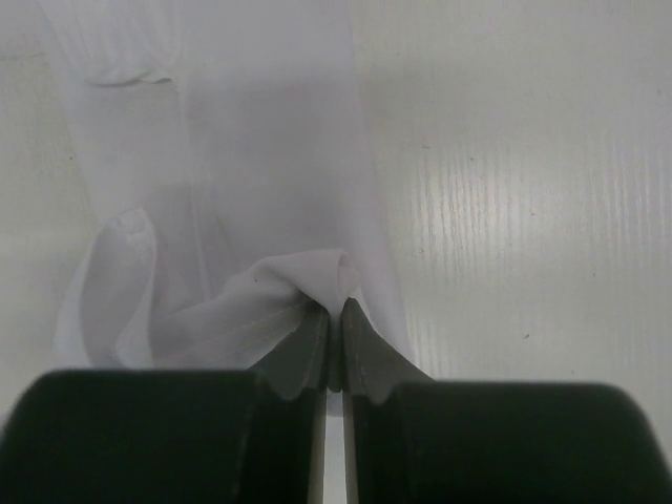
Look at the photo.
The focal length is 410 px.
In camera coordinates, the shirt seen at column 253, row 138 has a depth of 8.5 inches.
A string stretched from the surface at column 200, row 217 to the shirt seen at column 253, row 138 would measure 2.1 inches.
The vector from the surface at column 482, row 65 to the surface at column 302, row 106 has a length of 3.9 inches.
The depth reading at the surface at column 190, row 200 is 8.9 inches.
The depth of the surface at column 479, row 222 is 9.1 inches.
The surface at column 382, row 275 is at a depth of 9.0 inches.
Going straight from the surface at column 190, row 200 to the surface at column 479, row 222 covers 6.4 inches.
